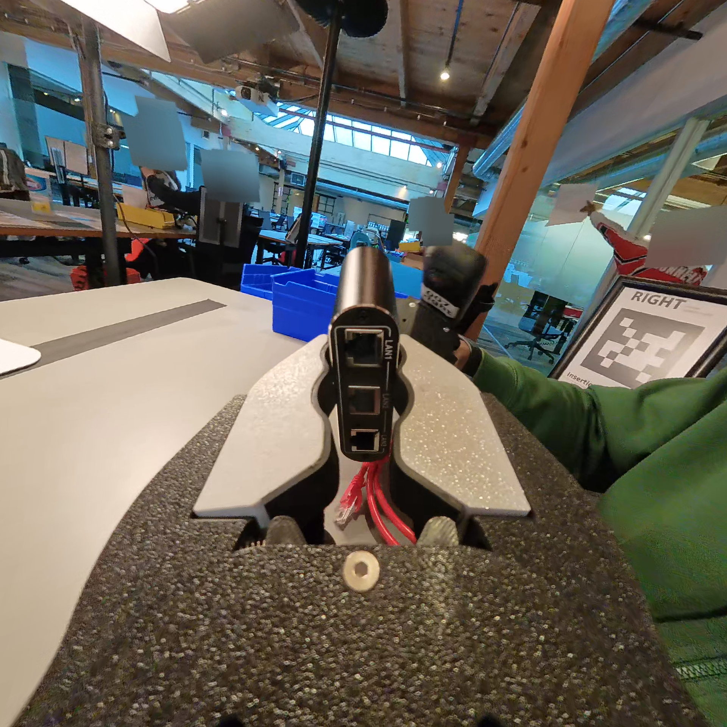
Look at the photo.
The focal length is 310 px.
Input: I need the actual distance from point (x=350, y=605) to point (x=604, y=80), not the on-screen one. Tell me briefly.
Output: 5.55 m
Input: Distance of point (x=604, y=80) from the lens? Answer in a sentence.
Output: It's roughly 3.53 m from the lens.
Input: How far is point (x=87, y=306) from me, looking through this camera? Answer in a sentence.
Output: That's 0.48 m.
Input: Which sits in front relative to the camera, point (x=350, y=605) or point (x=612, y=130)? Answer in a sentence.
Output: Point (x=350, y=605) is closer to the camera.
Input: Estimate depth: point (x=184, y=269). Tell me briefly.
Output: Maybe 2.30 m.
